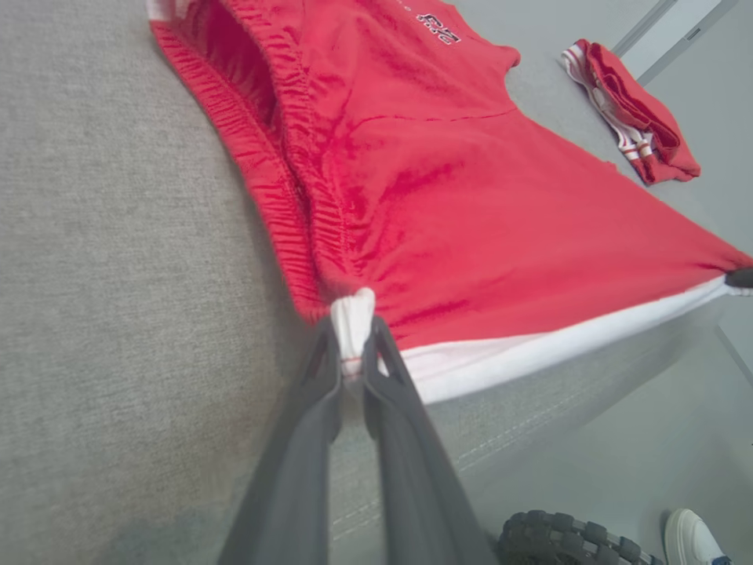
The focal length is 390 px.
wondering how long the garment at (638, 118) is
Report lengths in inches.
7.7
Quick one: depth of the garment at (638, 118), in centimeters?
38.8
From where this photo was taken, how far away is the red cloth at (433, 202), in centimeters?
17.8
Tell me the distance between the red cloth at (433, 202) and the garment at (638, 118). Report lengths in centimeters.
36.2
